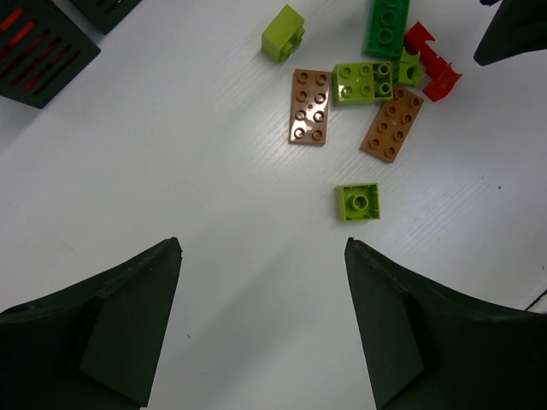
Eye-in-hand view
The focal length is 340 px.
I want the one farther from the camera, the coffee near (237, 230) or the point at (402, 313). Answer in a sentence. I can't tell, because I don't see any coffee.
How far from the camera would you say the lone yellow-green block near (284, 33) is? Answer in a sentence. I'd estimate 10.4 in.
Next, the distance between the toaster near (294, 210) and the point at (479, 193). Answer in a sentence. This image doesn't seem to have a toaster in it.
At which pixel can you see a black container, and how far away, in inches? (38, 51), 9.3 in
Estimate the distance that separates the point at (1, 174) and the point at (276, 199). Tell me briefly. Approximately 9.5 in.
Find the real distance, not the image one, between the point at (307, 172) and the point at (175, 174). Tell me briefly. 4.6 in or so.
